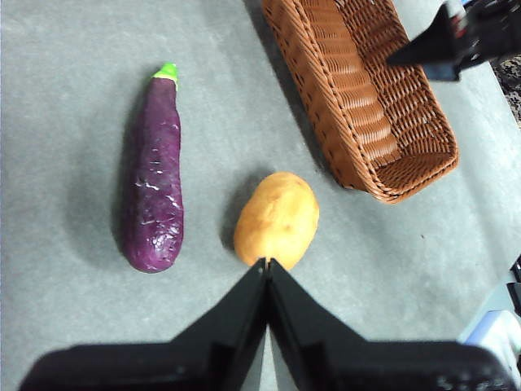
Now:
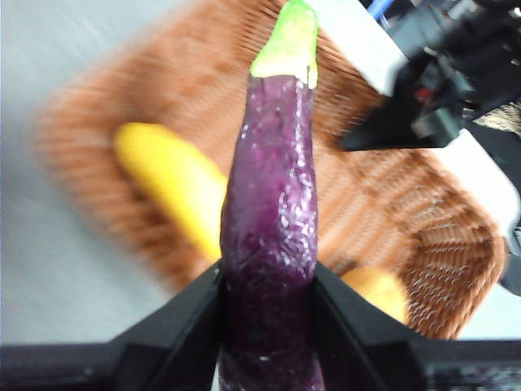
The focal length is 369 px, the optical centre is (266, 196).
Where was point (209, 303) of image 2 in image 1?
on the gripper
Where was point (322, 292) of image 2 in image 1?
on the gripper
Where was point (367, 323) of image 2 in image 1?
on the gripper
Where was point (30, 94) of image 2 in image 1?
out of view
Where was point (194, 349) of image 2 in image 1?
on the gripper
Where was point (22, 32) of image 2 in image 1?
out of view
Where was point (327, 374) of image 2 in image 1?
on the gripper
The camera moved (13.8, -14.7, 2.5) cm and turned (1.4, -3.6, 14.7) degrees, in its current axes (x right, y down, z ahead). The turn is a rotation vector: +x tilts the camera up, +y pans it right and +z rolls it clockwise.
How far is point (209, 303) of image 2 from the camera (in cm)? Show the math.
Same point in image 1: it moves with the camera, so can't triangulate
Estimated depth ≈ 8.4 cm
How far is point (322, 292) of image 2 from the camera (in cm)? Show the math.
Same point in image 1: it moves with the camera, so can't triangulate
Estimated depth ≈ 9.1 cm
